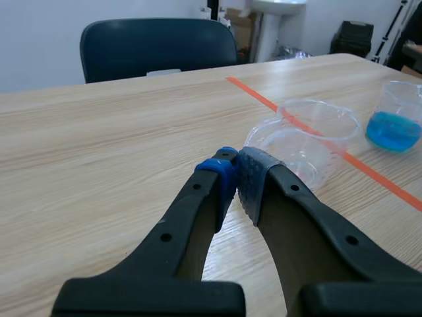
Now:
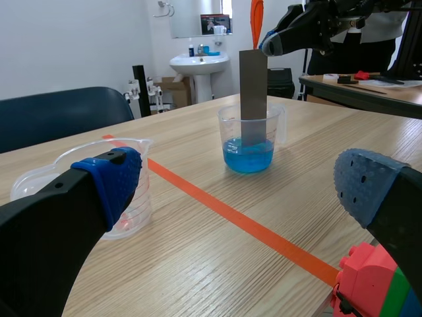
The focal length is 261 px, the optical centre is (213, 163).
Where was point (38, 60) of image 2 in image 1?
out of view
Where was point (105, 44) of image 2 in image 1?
out of view
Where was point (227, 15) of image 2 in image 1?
out of view
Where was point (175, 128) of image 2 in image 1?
[294, 83]
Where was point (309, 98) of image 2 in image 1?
[405, 69]
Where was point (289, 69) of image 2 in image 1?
[372, 27]
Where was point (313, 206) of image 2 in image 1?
out of view
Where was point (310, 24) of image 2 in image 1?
out of view
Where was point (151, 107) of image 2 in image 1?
hidden
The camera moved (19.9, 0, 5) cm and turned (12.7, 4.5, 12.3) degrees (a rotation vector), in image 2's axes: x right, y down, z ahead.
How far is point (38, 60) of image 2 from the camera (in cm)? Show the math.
In image 1: out of view, so can't triangulate
Depth by eye ≈ 179.4 cm
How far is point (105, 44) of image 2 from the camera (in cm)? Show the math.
In image 1: out of view, so can't triangulate
Depth by eye ≈ 206.0 cm
